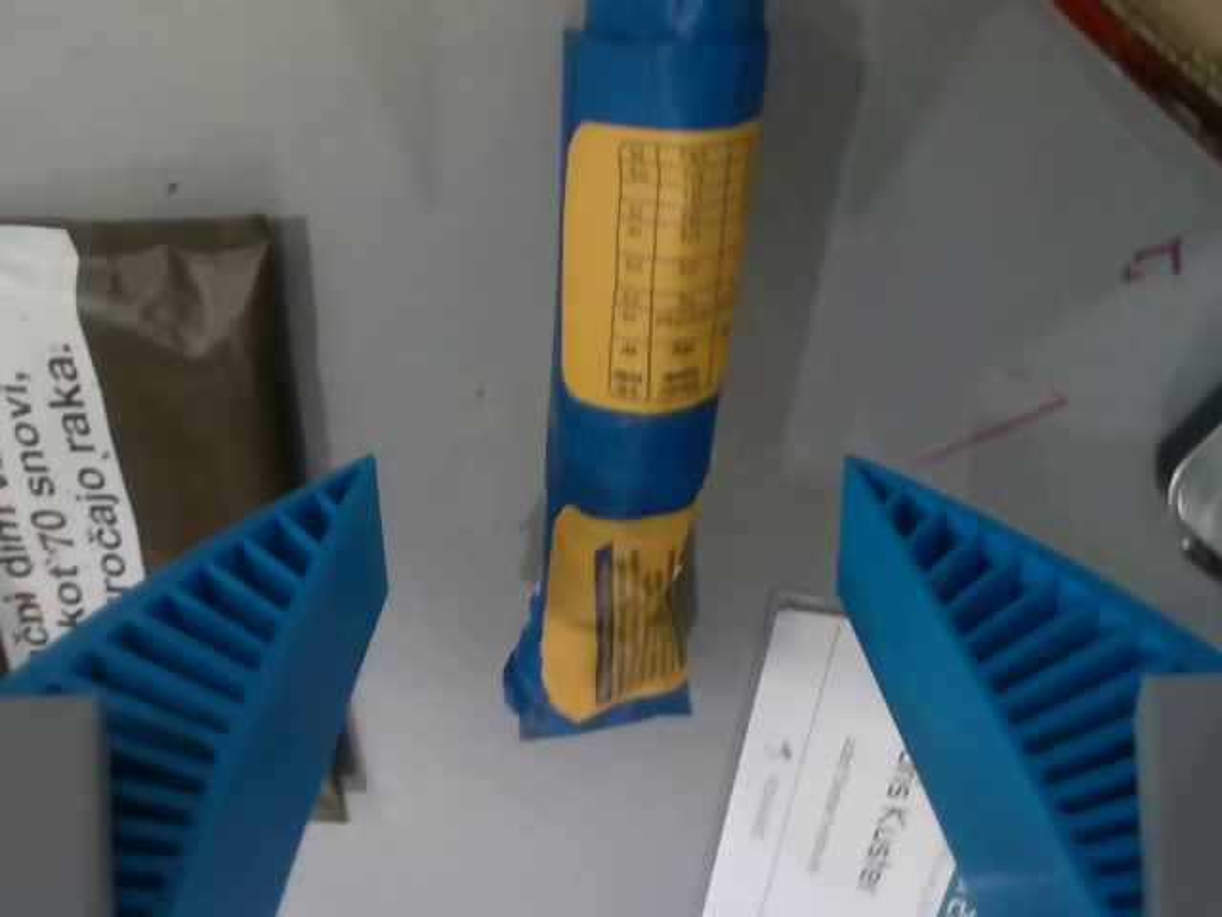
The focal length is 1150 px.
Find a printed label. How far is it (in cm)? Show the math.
Position in the image: (655, 199)
Endpoints: (642, 413), (664, 130)
Apparent size = sqrt((664 - 642)^2 + (413 - 130)^2) = 284 px
True size ≈ 4.9 cm
Distance from the camera = focal length * true size / apparent size = 1150 * 4.9 / 284 = 19.8 cm
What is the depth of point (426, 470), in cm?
24.8
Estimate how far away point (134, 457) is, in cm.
24.2
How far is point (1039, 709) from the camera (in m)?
0.108
